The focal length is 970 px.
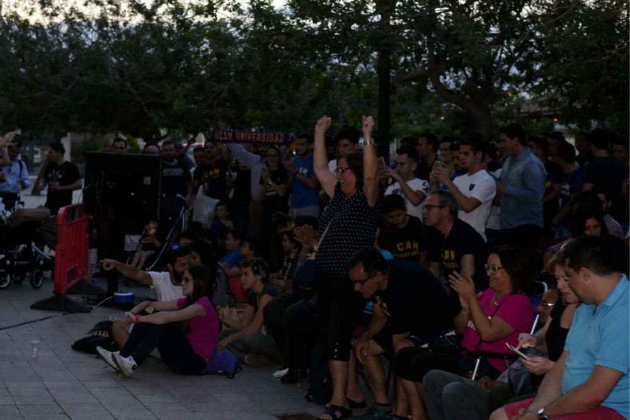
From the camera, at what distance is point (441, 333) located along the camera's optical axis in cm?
704

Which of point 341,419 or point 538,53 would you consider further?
point 538,53

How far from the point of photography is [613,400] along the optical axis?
4645mm

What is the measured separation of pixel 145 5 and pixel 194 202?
22.3ft

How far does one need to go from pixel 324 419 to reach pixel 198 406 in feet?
3.44

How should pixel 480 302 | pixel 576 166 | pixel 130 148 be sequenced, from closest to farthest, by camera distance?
pixel 480 302 < pixel 576 166 < pixel 130 148

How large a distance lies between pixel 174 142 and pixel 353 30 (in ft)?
19.4

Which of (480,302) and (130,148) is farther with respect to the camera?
(130,148)

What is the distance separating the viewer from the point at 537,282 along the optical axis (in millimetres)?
6926

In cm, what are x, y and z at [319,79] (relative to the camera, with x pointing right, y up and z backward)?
(6, 159, -1177)

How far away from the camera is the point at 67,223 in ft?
38.9

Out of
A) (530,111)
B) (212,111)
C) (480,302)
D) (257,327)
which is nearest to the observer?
(480,302)

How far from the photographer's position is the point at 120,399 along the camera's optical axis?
25.0ft

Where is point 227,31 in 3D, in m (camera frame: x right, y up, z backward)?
(-1.16, 2.36, -12.77)

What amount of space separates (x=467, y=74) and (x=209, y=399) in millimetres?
6675

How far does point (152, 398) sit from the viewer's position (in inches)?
304

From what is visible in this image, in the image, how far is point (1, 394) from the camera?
7551 millimetres

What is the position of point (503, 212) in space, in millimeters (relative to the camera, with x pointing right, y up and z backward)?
(1844, -25, -9477)

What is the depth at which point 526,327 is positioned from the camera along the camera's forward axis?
20.6ft

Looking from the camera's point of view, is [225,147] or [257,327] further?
[225,147]

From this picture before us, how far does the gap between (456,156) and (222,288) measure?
282 cm

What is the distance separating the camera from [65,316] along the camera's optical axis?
11188 mm

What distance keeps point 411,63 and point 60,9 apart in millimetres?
12137
